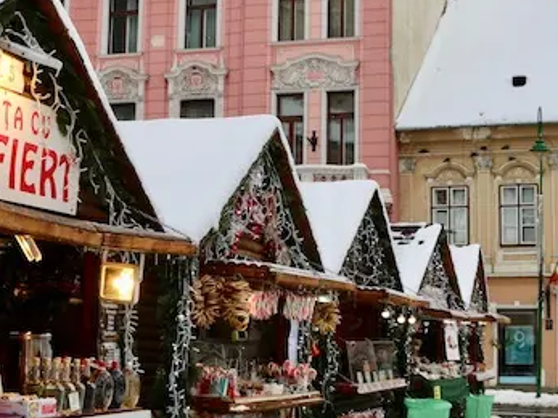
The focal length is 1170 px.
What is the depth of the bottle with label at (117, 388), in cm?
829.7
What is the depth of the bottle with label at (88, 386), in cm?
800.0
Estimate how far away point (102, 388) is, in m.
8.12
